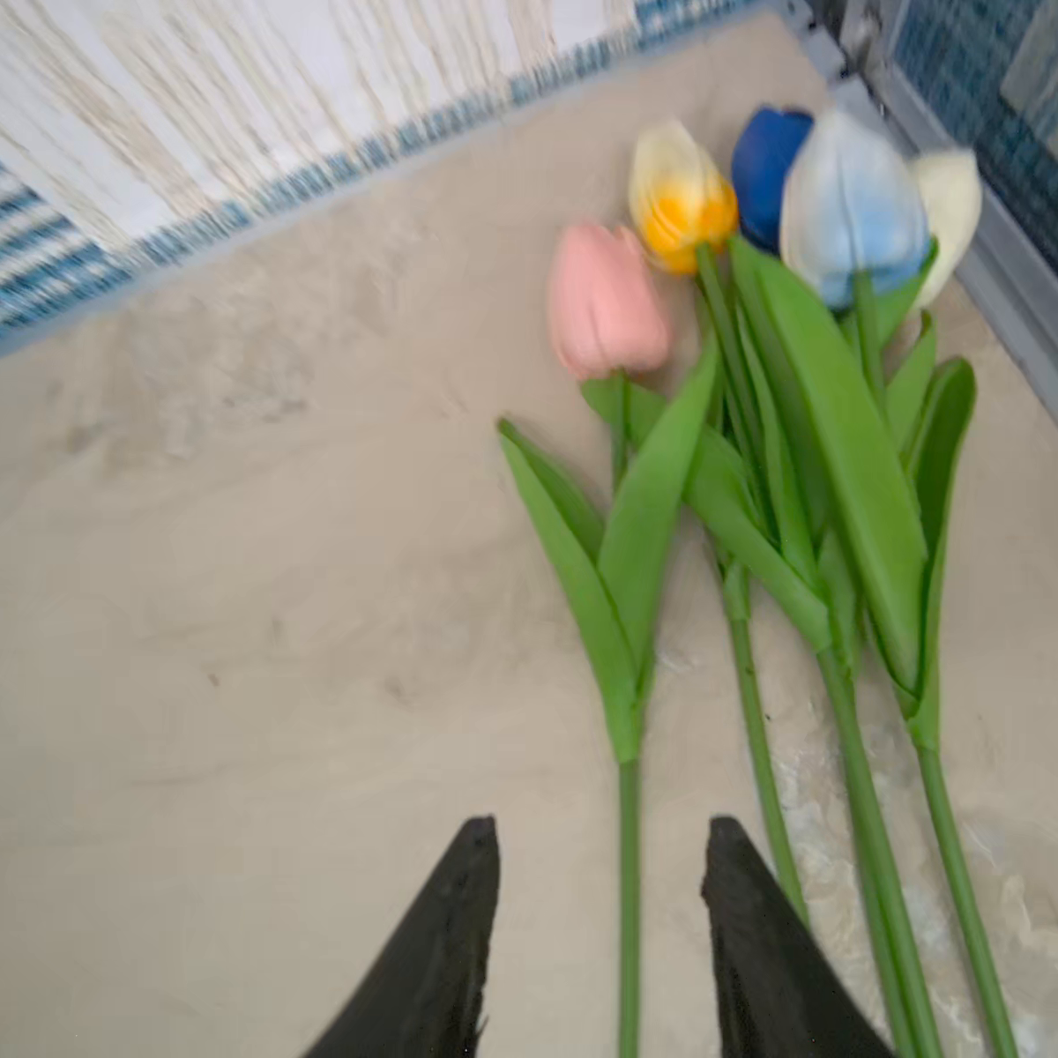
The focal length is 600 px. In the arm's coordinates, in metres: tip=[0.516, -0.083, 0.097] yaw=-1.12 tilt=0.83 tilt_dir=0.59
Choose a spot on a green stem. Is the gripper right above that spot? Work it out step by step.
Green stem: pixel (994, 1016)
Spot straight below the gripper: (637, 816)
Gap right in the image ≈ 0.083 m
Gap up in the image ≈ -0.040 m
Image right, in the arm's axes = (cos(yaw), sin(yaw)) = (cos(-1.12), sin(-1.12)) = (0.436, -0.900)
Image up, in the arm's axes = (-sin(yaw), cos(yaw)) = (0.900, 0.436)
Move = gap right × image right + gap up × image up = 0.083 × (0.436, -0.900) + (-0.040) × (0.900, 0.436) = (0.000, -0.092) m
Target = tip + move = (0.516, -0.083) + (0.000, -0.092) = (0.516, -0.175) m
Distance to move = √(0.000² + (-0.092)²) = 0.092 m
Lined up (within 0.02 m)? 0.092 ≥ 0.02, so no
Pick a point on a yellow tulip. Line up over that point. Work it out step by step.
Yellow tulip: pixel (683, 207)
Spot straight below the gripper: (637, 816)
Gap right in the image ≈ 0.022 m
Gap up in the image ≈ 0.160 m
Image right, in the arm's axes = (cos(yaw), sin(yaw)) = (cos(-1.12), sin(-1.12)) = (0.436, -0.900)
Image up, in the arm's axes = (-sin(yaw), cos(yaw)) = (0.900, 0.436)
Move = gap right × image right + gap up × image up = 0.022 × (0.436, -0.900) + 0.160 × (0.900, 0.436) = (0.154, 0.050) m
Target = tip + move = (0.516, -0.083) + (0.154, 0.050) = (0.670, -0.033) m
Distance to move = √(0.154² + 0.050²) = 0.162 m
Lined up to begin with (within 0.02 m)? 0.162 ≥ 0.02, so no
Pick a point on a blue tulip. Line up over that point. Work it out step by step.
Blue tulip: pixel (778, 130)
Spot straight below the gripper: (637, 816)
Gap right in the image ≈ 0.052 m
Gap up in the image ≈ 0.184 m
Image right, in the arm's axes = (cos(yaw), sin(yaw)) = (cos(-1.12), sin(-1.12)) = (0.436, -0.900)
Image up, in the arm's axes = (-sin(yaw), cos(yaw)) = (0.900, 0.436)
Move = gap right × image right + gap up × image up = 0.052 × (0.436, -0.900) + 0.184 × (0.900, 0.436) = (0.188, 0.033) m
Target = tip + move = (0.516, -0.083) + (0.188, 0.033) = (0.704, -0.050) m
Distance to move = √(0.188² + 0.033²) = 0.191 m
Lined up to begin with (within 0.02 m)? 0.191 ≥ 0.02, so no
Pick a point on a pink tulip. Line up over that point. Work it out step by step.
Pink tulip: pixel (607, 310)
Spot straight below the gripper: (637, 816)
Gap right in the image ≈ -0.002 m
Gap up in the image ≈ 0.127 m
Image right, in the arm's axes = (cos(yaw), sin(yaw)) = (cos(-1.12), sin(-1.12)) = (0.436, -0.900)
Image up, in the arm's axes = (-sin(yaw), cos(yaw)) = (0.900, 0.436)
Move = gap right × image right + gap up × image up = -0.002 × (0.436, -0.900) + 0.127 × (0.900, 0.436) = (0.113, 0.057) m
Target = tip + move = (0.516, -0.083) + (0.113, 0.057) = (0.629, -0.026) m
Distance to move = √(0.113² + 0.057²) = 0.127 m
Lined up to begin with (within 0.02 m)? 0.127 ≥ 0.02, so no
